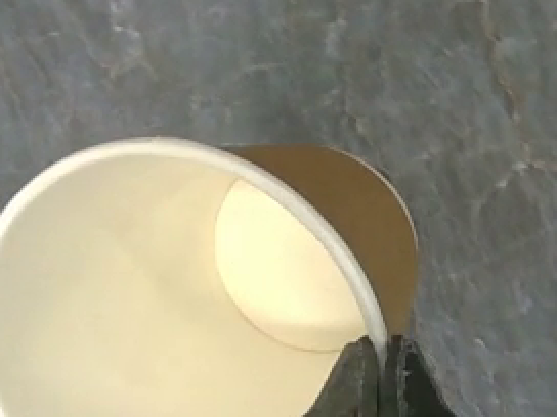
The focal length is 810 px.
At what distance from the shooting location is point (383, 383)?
12.3 centimetres

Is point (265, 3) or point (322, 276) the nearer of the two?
point (322, 276)

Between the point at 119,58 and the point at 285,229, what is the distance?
0.12 m

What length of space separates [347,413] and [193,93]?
0.20 metres

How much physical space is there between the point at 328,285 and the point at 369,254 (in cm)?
5.1

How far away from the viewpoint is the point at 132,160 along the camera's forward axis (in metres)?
0.16

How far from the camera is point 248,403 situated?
0.661 feet

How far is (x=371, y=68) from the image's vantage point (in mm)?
261

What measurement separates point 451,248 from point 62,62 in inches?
6.42

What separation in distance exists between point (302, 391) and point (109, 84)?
0.15 m

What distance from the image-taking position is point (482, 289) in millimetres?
253

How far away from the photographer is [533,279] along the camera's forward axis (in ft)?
0.80

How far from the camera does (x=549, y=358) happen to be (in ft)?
0.80

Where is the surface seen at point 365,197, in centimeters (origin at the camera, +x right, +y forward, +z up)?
(2.2, 19.7, 0.3)

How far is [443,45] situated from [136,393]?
138 mm

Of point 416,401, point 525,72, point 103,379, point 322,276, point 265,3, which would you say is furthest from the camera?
point 265,3

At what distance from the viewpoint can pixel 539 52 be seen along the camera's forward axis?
0.771 ft

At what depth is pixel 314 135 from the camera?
0.896 feet

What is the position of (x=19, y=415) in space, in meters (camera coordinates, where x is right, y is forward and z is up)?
(-0.055, 0.178, -0.045)

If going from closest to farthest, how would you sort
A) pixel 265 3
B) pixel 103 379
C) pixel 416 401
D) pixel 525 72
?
pixel 416 401 < pixel 103 379 < pixel 525 72 < pixel 265 3

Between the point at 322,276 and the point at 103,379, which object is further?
the point at 322,276

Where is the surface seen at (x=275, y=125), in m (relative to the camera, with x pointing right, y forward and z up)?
(0.000, 0.279, 0.028)
